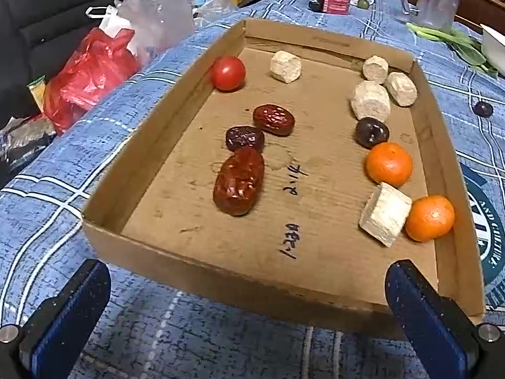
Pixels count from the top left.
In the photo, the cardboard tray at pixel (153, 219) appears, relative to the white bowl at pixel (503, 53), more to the left.
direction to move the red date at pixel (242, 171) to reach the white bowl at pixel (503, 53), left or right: right
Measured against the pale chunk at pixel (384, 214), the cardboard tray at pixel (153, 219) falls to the left in the image.
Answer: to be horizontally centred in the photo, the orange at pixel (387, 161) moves left.
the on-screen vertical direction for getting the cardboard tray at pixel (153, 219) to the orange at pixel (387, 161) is up
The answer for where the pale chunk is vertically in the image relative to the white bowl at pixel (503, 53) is down.
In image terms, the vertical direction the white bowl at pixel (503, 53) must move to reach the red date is down.
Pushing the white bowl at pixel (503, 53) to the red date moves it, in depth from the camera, closer
